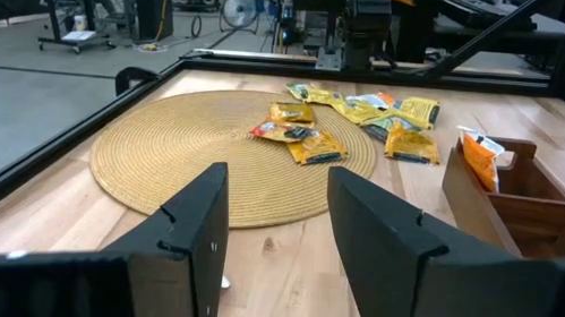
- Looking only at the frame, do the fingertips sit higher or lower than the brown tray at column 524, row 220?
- In the frame, the fingertips appear higher than the brown tray at column 524, row 220.
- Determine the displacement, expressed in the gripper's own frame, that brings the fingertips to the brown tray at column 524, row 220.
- The fingertips will meet the brown tray at column 524, row 220 after a gripper-frame move of 22.7 cm right, 13.6 cm down and 17.0 cm forward.
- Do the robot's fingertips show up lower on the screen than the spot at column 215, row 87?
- Yes.
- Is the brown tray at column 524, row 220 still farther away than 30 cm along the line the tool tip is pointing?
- No.
